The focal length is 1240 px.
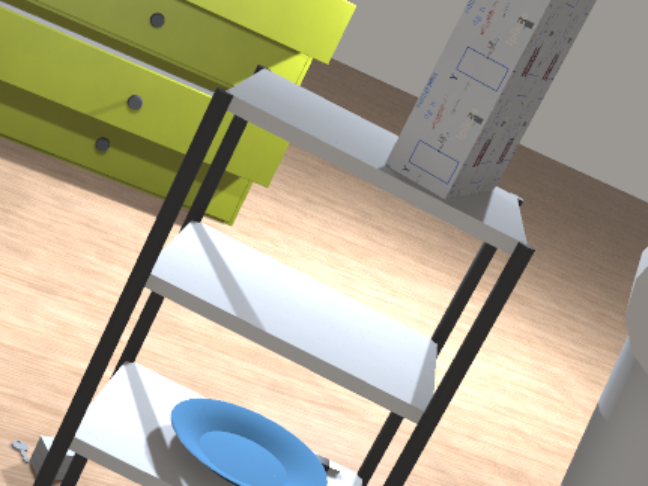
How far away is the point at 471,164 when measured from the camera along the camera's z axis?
40.49 inches

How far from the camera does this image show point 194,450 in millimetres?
1131

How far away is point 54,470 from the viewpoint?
42.77 inches

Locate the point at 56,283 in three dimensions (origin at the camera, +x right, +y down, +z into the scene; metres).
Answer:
(-0.399, 0.061, 1.855)

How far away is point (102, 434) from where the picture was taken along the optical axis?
3.645 feet

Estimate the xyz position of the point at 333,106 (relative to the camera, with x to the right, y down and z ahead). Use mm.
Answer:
(9, -130, 1181)

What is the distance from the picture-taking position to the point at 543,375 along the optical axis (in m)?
2.61

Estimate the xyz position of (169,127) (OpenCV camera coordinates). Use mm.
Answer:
(-284, -213, 2288)

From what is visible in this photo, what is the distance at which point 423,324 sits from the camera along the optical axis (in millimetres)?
2542

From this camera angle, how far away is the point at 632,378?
2.274ft

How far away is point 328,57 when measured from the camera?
2303 mm

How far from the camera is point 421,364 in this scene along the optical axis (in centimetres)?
115.2
